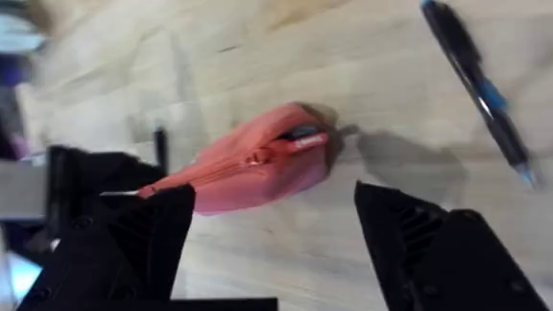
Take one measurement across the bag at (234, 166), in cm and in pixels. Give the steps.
Real size ≈ 6.8 cm
Endpoints: (223, 137), (249, 206)
Size in pixels = sqrt((249 - 223)^2 + (206 - 137)^2) = 74 px
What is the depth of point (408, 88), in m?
0.276
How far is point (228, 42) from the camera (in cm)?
39.2
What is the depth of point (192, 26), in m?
0.425
